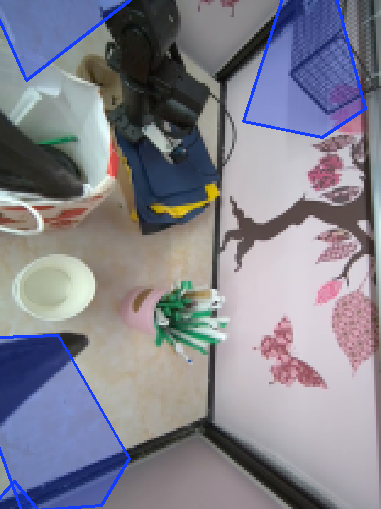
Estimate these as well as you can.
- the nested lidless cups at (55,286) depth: 0.372 metres.
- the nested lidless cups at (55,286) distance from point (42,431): 0.289 metres.
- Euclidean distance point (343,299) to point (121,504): 0.609 metres.
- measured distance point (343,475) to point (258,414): 0.199 metres.
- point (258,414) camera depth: 0.570 metres.
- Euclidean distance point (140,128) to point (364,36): 0.490 metres.
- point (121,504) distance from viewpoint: 0.430 metres.
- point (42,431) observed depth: 0.410 metres.
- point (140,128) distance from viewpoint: 0.447 metres.
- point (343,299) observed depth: 0.457 metres.
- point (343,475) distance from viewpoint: 0.408 metres.
